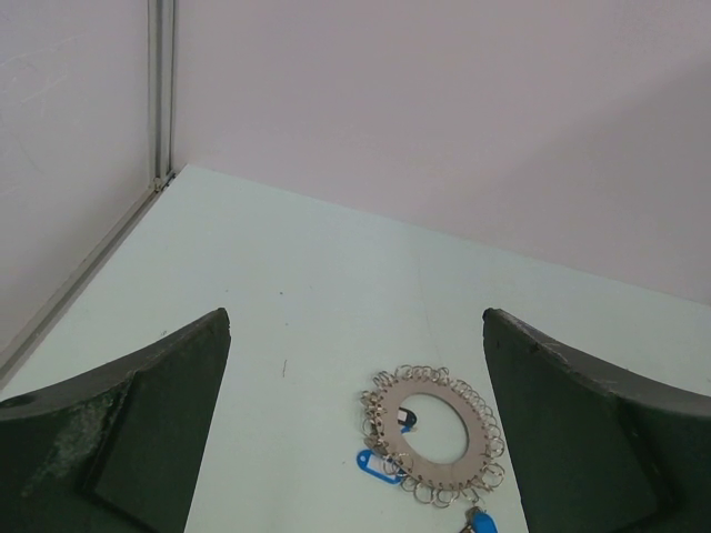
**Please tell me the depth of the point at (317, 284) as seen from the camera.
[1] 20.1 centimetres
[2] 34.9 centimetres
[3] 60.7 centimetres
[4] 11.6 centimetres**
3

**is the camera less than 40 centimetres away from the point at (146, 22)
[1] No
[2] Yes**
1

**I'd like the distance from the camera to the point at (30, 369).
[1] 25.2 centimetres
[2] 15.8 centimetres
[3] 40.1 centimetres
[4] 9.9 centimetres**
3

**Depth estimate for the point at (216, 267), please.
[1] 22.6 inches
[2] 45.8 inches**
1

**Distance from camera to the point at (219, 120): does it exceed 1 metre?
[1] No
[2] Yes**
1

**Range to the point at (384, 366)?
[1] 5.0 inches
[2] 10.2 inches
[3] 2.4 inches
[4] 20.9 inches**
4

